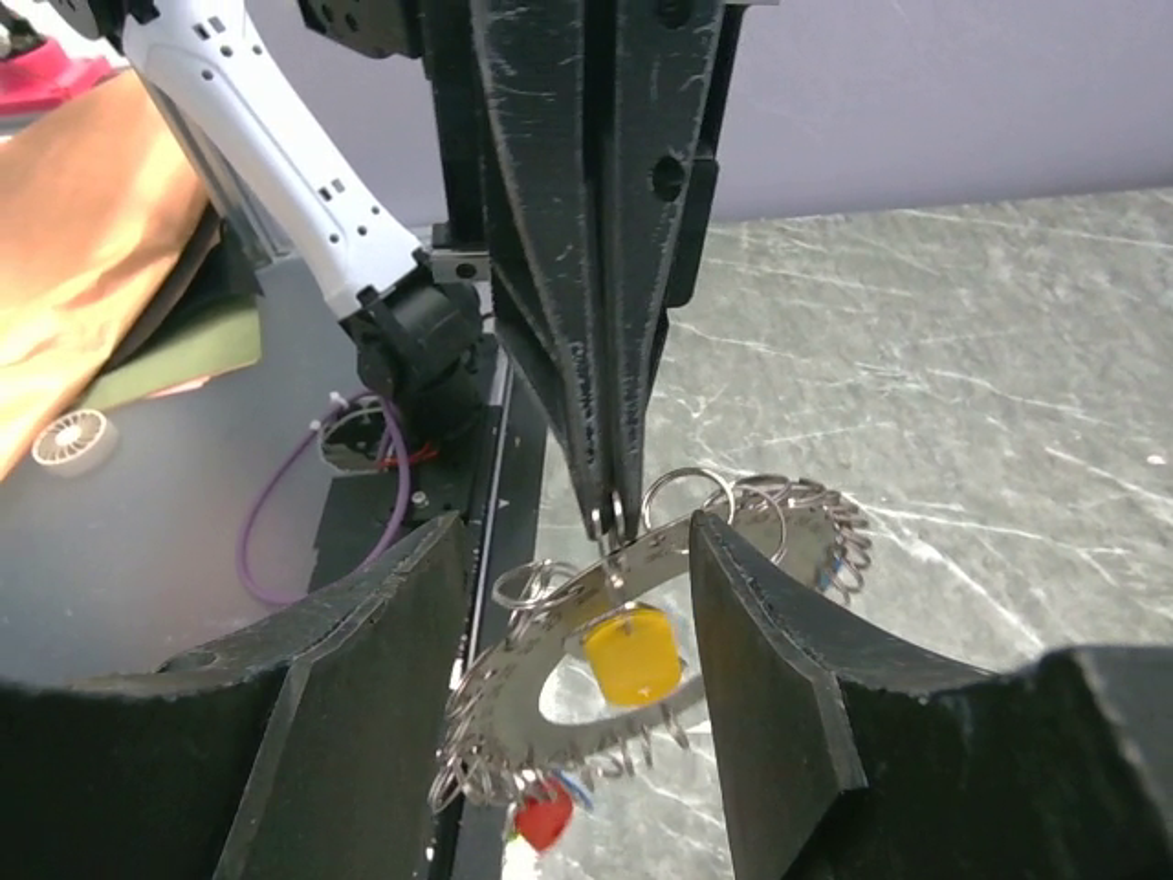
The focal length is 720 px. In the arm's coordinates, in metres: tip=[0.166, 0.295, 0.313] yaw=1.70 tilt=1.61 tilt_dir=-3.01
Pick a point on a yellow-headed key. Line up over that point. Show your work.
Yellow-headed key: pixel (635, 657)
Where the gripper would land: (592, 602)
Error right in the image ≈ 0.010 m
Error up in the image ≈ -0.010 m
Image right, in the arm's axes = (cos(yaw), sin(yaw)) = (cos(1.70), sin(1.70)) = (-0.129, 0.992)
Image up, in the arm's axes = (-sin(yaw), cos(yaw)) = (-0.992, -0.129)
Move = error right × image right + error up × image up = 0.010 × (-0.129, 0.992) + (-0.010) × (-0.992, -0.129) = (0.009, 0.011) m
Target = tip + move = (0.166, 0.295) + (0.009, 0.011) = (0.175, 0.306) m
Length of the move = √(0.009² + 0.011²) = 0.014 m
Lined up before moving (within 0.02 m)? 0.014 < 0.02, so yes
